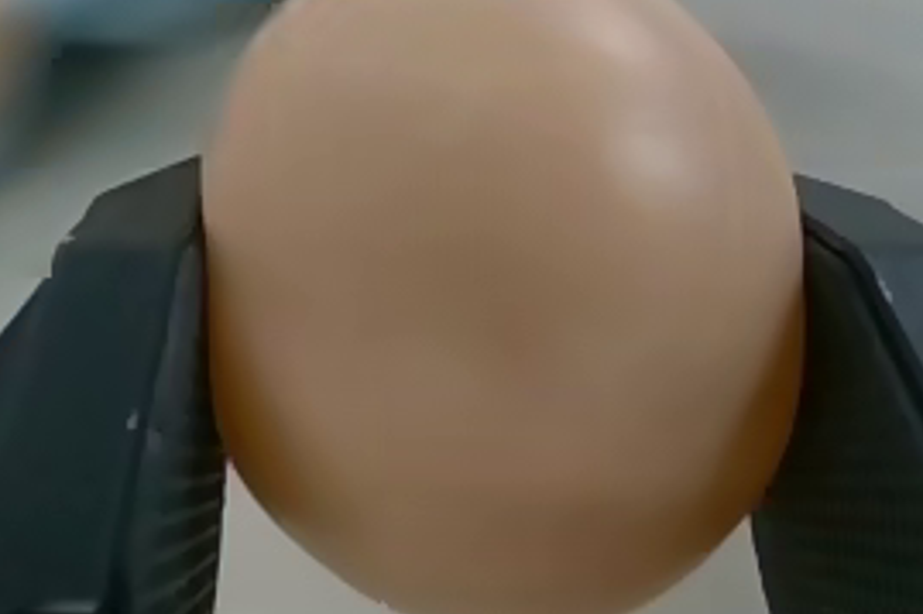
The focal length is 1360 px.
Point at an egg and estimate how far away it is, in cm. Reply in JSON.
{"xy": [499, 190], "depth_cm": 7.6}
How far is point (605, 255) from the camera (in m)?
0.075
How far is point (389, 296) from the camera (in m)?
0.077
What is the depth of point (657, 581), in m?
0.079
